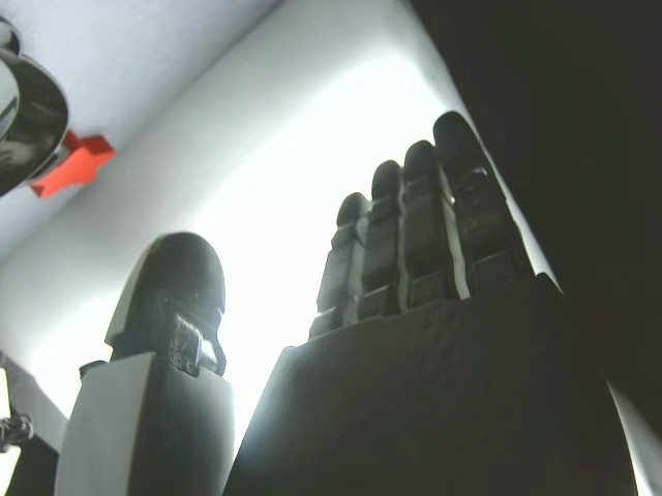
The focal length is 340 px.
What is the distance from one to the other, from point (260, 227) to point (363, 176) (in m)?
0.102

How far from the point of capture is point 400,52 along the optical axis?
24.4 centimetres

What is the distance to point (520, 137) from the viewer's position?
286mm

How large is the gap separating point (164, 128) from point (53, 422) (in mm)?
417

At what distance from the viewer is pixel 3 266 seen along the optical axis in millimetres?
340

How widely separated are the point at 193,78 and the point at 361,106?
0.129m

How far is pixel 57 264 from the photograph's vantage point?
33.9cm

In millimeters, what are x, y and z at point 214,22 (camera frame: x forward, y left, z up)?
(211, 87, 152)

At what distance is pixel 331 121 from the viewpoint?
0.263 meters

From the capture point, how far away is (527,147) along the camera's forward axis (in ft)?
0.949

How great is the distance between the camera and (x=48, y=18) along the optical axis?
0.131m

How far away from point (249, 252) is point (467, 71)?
0.786ft

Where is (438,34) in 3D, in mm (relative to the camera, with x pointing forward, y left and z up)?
(266, -66, 180)

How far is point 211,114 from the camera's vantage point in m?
0.269

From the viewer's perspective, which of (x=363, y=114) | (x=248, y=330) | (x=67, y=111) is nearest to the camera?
(x=67, y=111)

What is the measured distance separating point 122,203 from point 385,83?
0.836 ft

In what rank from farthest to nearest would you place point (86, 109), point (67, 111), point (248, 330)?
point (248, 330)
point (86, 109)
point (67, 111)

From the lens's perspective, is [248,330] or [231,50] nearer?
[231,50]

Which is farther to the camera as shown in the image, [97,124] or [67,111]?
[97,124]

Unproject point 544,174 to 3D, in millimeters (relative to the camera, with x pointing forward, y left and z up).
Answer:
(298, -167, 79)

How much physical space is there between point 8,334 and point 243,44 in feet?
1.315

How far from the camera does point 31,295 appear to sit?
351mm

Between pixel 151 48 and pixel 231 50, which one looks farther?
pixel 231 50
